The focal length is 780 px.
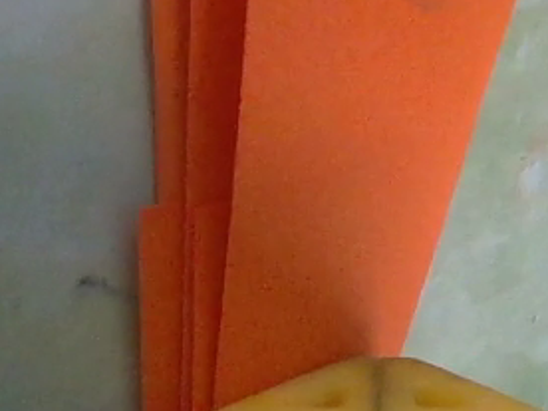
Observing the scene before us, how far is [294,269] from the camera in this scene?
0.273 feet

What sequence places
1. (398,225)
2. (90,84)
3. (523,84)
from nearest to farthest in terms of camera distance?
(90,84) < (398,225) < (523,84)

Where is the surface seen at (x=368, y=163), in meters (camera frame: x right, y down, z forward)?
(0.011, -0.005, 0.087)

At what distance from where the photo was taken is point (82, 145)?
7.2cm

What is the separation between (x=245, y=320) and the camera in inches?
3.17

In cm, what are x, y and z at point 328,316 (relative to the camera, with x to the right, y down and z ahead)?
(0.6, 1.2, 8.8)

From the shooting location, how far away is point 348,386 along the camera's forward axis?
0.279 feet

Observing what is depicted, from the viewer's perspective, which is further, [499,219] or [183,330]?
[499,219]

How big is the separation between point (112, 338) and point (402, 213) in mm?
35

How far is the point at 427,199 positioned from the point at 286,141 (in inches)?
0.99

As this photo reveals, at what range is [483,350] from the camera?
123 millimetres

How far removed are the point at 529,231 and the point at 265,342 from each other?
6.1 centimetres

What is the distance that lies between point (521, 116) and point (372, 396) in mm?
57

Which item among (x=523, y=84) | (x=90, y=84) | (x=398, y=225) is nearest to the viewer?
(x=90, y=84)

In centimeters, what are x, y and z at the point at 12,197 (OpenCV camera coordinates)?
(-2.2, -0.1, 6.9)

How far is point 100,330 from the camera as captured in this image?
0.077 meters

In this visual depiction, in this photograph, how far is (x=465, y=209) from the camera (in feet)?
0.371

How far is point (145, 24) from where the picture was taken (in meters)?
0.074

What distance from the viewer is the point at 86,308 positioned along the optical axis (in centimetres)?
7.6

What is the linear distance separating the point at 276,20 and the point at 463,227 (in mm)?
53

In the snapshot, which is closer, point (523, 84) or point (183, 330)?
point (183, 330)

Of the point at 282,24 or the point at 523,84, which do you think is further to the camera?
the point at 523,84
